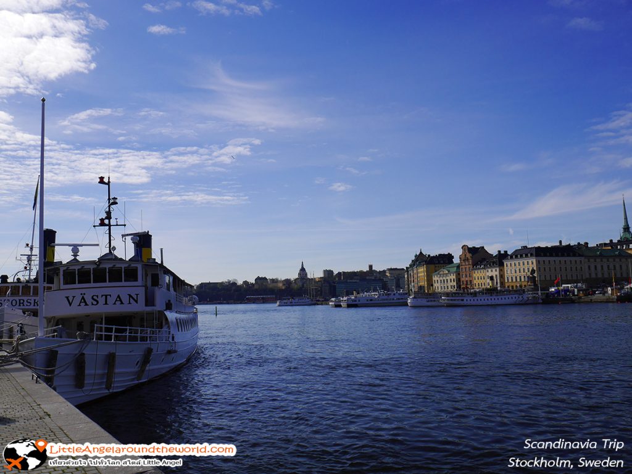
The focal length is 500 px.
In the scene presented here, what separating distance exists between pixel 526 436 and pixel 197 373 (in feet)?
82.4

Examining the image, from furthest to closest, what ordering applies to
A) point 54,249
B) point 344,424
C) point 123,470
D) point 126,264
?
point 54,249 → point 126,264 → point 344,424 → point 123,470

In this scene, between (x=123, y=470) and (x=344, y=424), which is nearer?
(x=123, y=470)

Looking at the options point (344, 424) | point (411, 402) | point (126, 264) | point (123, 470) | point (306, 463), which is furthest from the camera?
point (126, 264)

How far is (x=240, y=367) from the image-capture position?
39.8m

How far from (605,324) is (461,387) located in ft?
167

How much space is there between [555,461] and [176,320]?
26.6 m

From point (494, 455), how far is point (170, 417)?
14.6 m

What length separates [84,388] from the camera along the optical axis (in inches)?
912

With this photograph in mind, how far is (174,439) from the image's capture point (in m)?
20.2

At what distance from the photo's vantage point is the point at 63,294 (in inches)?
1080

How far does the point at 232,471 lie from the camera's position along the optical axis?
16.1m

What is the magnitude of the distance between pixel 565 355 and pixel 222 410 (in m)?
28.2

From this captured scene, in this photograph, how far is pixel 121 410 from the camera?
2406 cm

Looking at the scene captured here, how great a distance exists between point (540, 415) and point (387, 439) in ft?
24.3

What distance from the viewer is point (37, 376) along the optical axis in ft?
66.7

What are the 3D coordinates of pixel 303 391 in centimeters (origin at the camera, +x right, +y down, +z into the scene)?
(-72, 885, 2833)

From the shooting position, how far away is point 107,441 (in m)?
11.2

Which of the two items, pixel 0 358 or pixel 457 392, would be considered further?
pixel 457 392

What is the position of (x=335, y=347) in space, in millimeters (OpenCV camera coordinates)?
(2022, 11556, 51562)

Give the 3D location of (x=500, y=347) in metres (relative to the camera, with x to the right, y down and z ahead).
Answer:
(16.89, 10.18, 45.44)

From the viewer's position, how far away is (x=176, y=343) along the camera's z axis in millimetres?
34906
